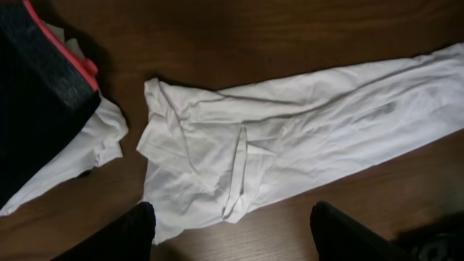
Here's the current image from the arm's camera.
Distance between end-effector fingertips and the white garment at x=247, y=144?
That's about 0.301 m.
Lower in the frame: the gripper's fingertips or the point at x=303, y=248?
The point at x=303, y=248 is lower in the frame.
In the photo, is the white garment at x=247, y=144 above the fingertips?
Yes.
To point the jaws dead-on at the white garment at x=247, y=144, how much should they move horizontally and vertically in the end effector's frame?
Go 0.024 m to the right and 0.122 m down.
